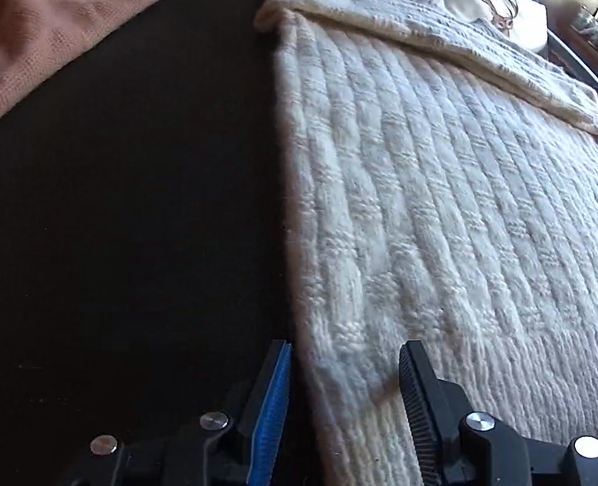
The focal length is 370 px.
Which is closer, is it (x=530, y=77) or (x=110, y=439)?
(x=110, y=439)

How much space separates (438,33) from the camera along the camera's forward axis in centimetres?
27.9

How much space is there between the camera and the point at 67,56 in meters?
0.21

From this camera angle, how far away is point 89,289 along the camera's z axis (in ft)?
0.44

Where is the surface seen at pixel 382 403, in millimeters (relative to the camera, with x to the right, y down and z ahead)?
(27, 55, 116)

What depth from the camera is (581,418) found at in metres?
0.12

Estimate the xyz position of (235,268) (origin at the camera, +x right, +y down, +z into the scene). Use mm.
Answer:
(-27, 11, 156)

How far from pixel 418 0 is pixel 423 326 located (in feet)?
1.32

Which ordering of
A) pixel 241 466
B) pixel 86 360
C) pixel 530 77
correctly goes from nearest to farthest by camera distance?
pixel 241 466, pixel 86 360, pixel 530 77

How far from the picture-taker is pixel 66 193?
0.16 metres

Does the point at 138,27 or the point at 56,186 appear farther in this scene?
the point at 138,27

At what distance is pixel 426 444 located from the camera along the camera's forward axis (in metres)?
0.07

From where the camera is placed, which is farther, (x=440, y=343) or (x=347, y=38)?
(x=347, y=38)

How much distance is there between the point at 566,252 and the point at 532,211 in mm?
34

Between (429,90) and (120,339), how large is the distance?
251 millimetres

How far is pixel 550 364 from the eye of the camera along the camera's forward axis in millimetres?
135

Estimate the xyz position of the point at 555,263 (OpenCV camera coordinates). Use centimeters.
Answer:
(14.3, 1.1, 17.4)

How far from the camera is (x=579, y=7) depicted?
1.03 m

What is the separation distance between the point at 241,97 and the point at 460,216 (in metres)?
0.15

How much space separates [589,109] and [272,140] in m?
0.41

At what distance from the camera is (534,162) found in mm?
229

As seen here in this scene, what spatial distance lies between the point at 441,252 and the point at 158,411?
0.439 ft

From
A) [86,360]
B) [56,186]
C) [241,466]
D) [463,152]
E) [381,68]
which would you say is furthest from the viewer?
[381,68]
